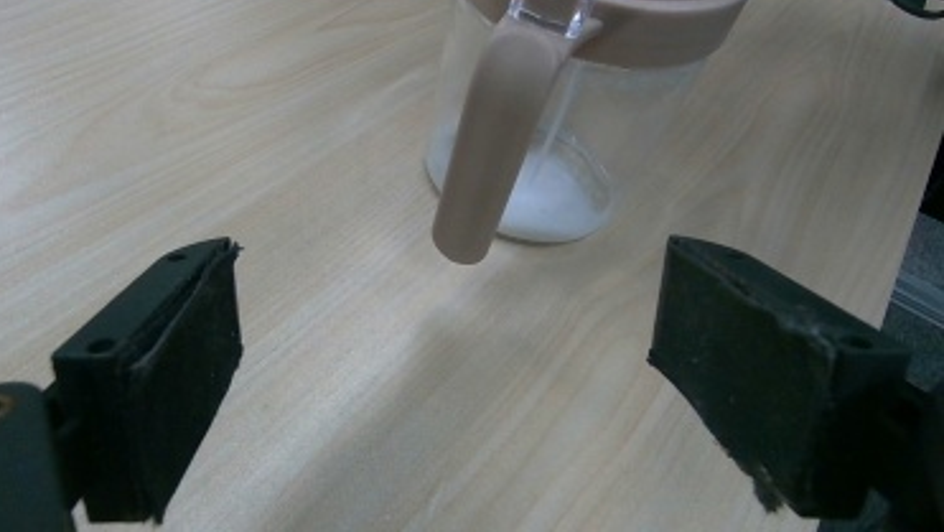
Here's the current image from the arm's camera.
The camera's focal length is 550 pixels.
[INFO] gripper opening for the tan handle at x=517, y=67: 0.017 metres
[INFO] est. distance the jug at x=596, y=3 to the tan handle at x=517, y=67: 0.027 metres
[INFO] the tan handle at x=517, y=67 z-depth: 0.119 metres
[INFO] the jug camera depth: 0.127 metres
